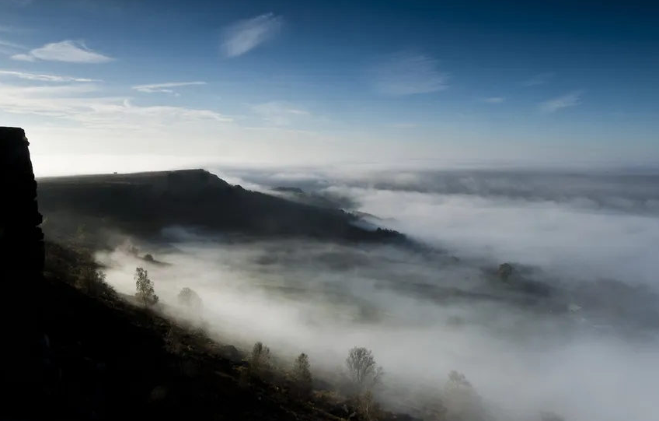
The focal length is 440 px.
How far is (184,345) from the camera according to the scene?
187 ft

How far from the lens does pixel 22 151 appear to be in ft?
95.0

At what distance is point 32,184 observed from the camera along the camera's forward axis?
30.3 meters

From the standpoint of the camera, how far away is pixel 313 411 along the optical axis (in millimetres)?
63395

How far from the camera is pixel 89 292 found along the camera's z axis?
51.8 m

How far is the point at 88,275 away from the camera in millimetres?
53831

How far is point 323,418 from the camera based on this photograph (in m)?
62.4

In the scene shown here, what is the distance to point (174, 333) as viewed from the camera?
5927 centimetres
